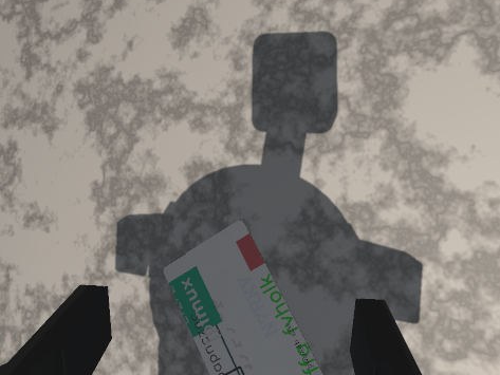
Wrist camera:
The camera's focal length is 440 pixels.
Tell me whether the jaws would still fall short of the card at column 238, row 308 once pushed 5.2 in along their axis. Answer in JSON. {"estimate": false}
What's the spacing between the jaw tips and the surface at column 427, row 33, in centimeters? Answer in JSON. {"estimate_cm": 15.6}
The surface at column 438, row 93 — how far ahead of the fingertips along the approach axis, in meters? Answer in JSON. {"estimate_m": 0.099}
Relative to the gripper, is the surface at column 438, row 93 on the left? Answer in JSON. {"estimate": false}
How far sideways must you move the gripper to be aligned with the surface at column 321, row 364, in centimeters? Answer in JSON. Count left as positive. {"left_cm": -3.3}
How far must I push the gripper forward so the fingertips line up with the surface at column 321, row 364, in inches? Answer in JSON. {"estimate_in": 2.7}
